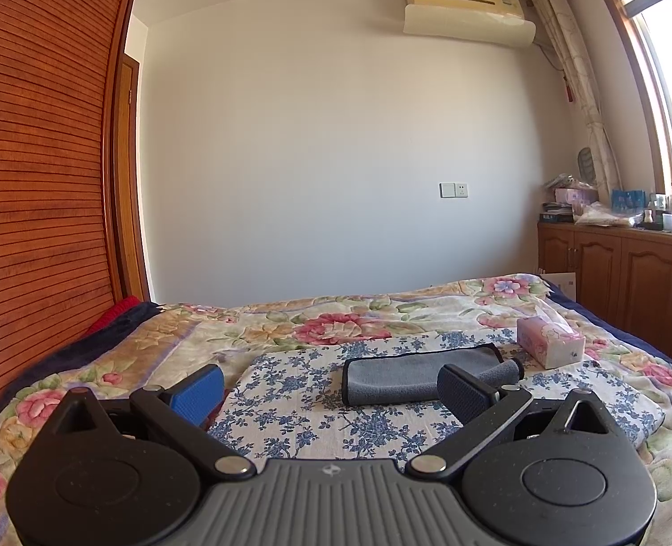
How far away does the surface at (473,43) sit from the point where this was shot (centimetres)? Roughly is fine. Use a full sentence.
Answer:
The surface at (473,43) is at a depth of 168 centimetres.
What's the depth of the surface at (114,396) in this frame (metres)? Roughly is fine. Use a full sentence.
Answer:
From where the picture was taken, the surface at (114,396) is about 0.52 metres away.
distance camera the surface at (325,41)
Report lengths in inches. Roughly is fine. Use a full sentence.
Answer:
Measured from the camera, the surface at (325,41) is 67 inches away.
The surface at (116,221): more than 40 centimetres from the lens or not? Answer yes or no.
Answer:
yes
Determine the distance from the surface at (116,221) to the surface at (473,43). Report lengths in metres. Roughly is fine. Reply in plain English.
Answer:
Straight-line distance, the surface at (116,221) to the surface at (473,43): 2.26 metres.
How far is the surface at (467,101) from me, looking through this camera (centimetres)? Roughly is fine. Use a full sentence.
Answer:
The distance from the camera to the surface at (467,101) is 176 centimetres.
